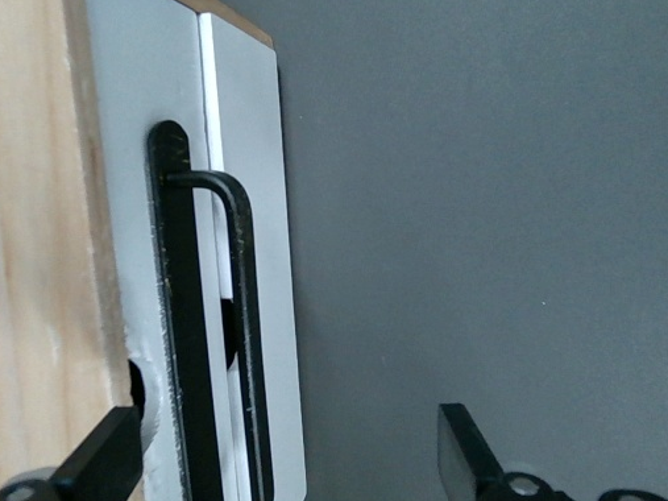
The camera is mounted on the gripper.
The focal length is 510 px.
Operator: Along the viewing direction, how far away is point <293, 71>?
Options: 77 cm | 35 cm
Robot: 35 cm
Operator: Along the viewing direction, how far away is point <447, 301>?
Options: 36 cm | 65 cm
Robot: 36 cm
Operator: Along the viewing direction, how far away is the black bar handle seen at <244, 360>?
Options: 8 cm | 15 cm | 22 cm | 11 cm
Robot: 22 cm
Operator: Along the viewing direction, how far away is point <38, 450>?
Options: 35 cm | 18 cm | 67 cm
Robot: 18 cm
